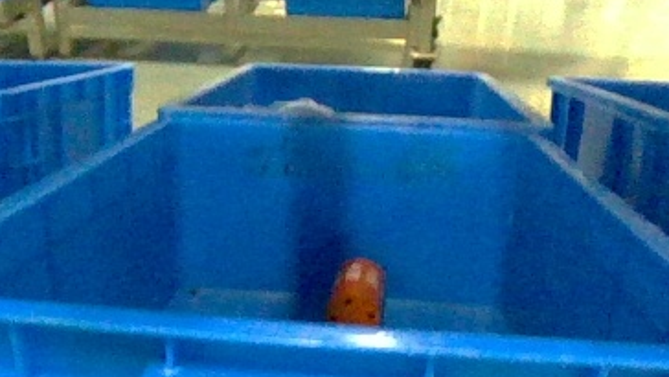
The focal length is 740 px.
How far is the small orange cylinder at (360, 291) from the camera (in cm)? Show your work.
Actual size: about 4.5 cm
Opposite edges: (331, 290), (384, 293)
Size in the image = sqrt((384 - 331)^2 + (293 - 290)^2) = 53 px
Depth = focal length * actual size / size in the image = 740 * 4.5 / 53 = 62.8 cm
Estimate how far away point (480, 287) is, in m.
0.669
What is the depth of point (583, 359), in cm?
22.7
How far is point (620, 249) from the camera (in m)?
0.385
